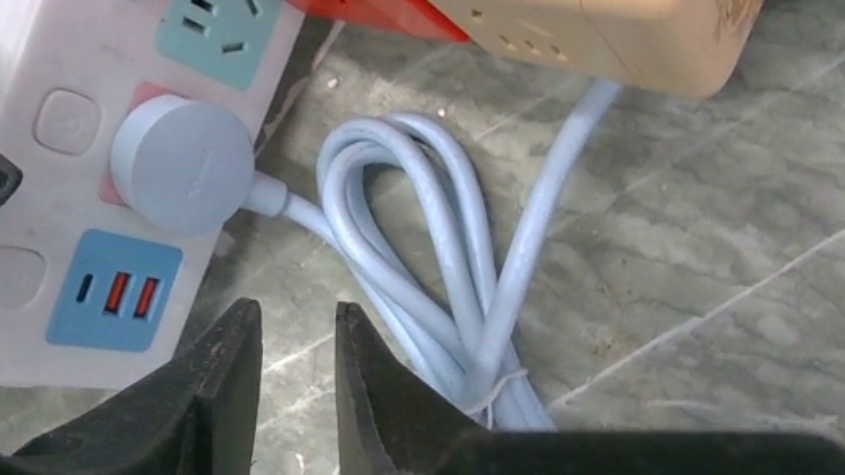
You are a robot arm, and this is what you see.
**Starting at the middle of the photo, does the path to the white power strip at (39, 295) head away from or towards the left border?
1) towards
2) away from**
1)

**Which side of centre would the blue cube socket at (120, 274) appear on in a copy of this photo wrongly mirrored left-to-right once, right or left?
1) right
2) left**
1)

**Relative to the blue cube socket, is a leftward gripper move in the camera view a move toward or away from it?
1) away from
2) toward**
2)

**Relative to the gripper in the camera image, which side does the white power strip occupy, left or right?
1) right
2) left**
2)

